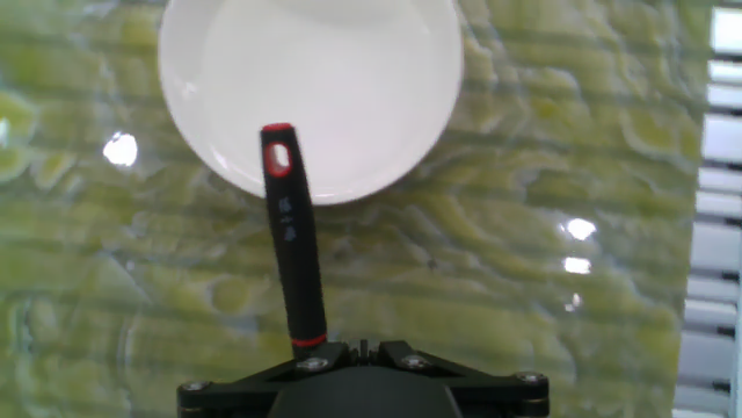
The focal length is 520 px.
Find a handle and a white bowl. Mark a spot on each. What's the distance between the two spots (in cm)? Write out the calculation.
Handle: at (284, 174), depth ~ 28.6 cm
White bowl: at (341, 67), depth ~ 38.1 cm
Difference across the image ~ 8.7 cm
Depth difference = 38.1 - 28.6 = 9.5 cm
Distance = sqrt(difference across the image**2 + depth difference**2) = sqrt(8.7**2 + 9.5**2) = 12.9 cm
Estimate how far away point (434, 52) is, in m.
0.35
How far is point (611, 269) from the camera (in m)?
0.39
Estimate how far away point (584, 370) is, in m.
0.39
